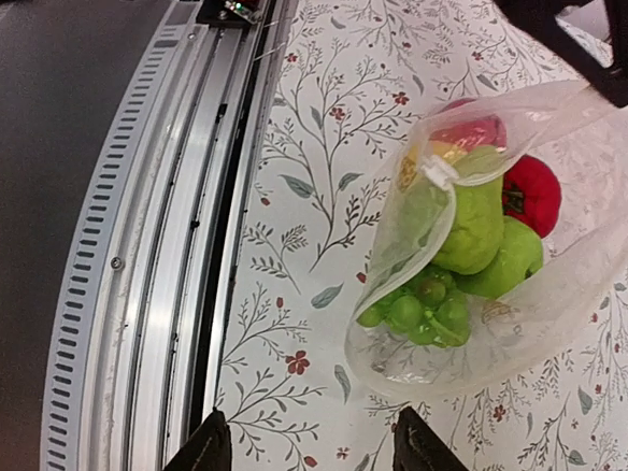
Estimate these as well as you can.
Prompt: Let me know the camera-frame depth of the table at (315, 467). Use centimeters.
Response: It's about 24 cm away.

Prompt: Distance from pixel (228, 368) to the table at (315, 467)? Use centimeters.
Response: roughly 10 cm

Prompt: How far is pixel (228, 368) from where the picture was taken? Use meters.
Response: It's about 0.26 m away.

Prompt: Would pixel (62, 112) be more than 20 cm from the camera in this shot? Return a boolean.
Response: true

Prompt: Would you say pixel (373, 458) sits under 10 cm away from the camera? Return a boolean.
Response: false

